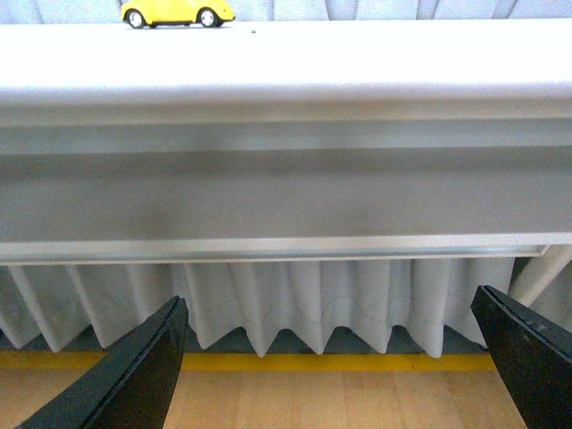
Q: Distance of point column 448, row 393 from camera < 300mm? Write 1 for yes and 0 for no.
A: 0
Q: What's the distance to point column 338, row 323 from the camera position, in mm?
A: 829mm
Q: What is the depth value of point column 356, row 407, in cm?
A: 78.4cm
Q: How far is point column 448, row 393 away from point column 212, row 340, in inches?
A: 21.4in
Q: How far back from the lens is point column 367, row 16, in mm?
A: 562mm
